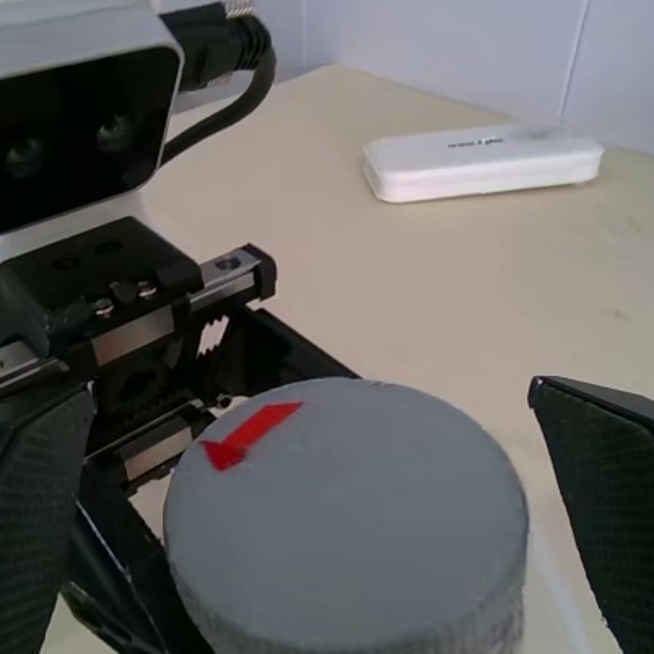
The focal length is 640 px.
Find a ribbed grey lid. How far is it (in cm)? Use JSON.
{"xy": [350, 562], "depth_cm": 7.4}
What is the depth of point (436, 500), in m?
0.080
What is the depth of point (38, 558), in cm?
7.6
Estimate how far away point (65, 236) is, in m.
0.148
